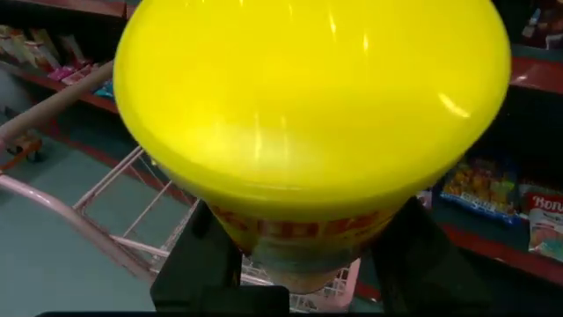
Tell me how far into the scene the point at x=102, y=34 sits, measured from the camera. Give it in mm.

1370 mm

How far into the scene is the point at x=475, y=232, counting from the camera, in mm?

674 mm

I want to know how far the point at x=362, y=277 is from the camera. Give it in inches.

38.3 in

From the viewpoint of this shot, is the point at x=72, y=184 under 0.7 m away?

No

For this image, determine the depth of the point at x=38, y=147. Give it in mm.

1736 mm

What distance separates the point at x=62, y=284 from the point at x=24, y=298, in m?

0.137 m

